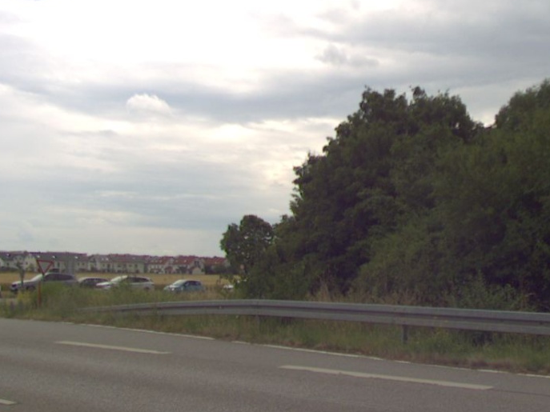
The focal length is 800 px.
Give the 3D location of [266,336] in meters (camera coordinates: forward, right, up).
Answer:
(15.53, -0.14, -2.48)

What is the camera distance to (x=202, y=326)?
17.4 metres

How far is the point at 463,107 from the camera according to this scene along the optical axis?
1321 inches

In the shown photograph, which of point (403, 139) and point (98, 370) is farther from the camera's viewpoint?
point (403, 139)

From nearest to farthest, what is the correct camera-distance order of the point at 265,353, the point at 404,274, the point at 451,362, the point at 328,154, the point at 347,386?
the point at 347,386
the point at 451,362
the point at 265,353
the point at 404,274
the point at 328,154

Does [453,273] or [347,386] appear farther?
[453,273]

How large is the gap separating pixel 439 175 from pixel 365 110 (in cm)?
1325

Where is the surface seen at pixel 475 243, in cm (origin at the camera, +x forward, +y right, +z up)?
(1941, 496, -91)

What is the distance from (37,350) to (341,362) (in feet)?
19.4

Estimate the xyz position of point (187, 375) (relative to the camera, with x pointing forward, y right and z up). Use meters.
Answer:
(10.85, -1.17, -2.24)

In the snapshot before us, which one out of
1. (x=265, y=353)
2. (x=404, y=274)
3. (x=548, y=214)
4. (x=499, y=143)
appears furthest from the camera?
(x=499, y=143)

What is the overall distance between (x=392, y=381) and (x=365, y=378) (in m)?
0.39

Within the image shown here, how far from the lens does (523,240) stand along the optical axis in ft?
58.6

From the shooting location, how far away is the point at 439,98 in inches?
1371

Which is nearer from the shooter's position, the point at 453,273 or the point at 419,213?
the point at 453,273

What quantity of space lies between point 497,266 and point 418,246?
1.90 m

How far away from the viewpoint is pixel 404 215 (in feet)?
74.1

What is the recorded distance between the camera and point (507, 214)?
18089 mm

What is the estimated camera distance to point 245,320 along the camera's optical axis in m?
16.5

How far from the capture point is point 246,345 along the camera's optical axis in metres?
15.0

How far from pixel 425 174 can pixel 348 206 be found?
7051 millimetres

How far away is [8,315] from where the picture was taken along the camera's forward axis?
24998 mm

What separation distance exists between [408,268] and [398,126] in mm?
15077
